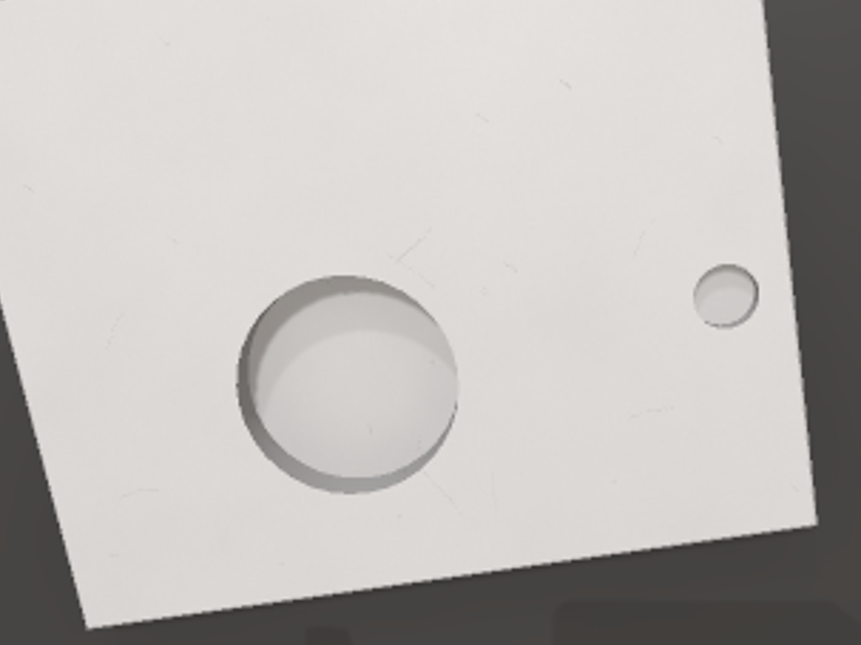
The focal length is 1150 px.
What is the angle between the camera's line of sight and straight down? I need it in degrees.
10
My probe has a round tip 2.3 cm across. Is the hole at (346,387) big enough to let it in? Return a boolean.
true
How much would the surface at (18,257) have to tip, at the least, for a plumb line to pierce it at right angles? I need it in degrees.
0
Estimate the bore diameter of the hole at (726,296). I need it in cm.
1.2
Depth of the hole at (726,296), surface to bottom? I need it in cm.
0.4
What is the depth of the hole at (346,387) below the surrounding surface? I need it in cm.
1.1
